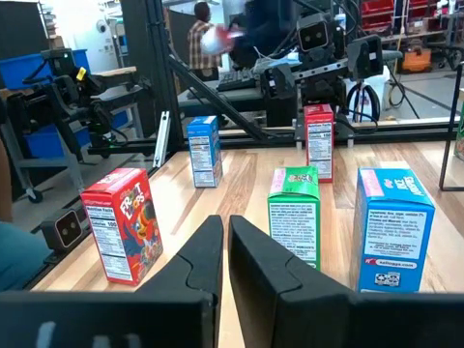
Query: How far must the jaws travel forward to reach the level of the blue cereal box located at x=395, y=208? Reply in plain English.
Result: 107 millimetres along the approach axis.
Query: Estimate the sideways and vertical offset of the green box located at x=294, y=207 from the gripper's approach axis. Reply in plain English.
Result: It's 70 millimetres right and 59 millimetres down in the gripper's frame.
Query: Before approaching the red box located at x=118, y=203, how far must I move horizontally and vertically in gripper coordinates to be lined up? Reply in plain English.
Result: The in-plane displacement from the gripper axis to the red box located at x=118, y=203 amounts to 93 millimetres left and 87 millimetres down.
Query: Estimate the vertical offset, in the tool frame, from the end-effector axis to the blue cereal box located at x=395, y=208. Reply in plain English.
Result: It's 45 millimetres down in the gripper's frame.
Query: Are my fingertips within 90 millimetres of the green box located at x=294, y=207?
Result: No
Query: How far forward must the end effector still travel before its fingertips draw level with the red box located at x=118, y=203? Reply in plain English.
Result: 202 millimetres forward.
